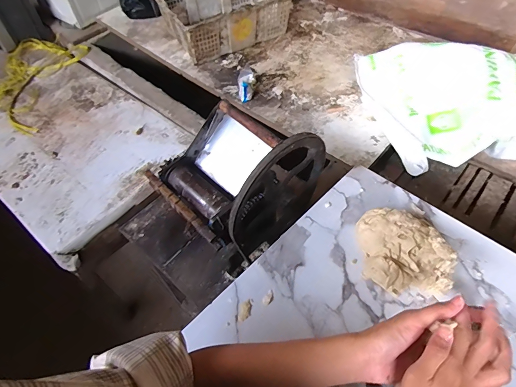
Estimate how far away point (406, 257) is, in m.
0.499
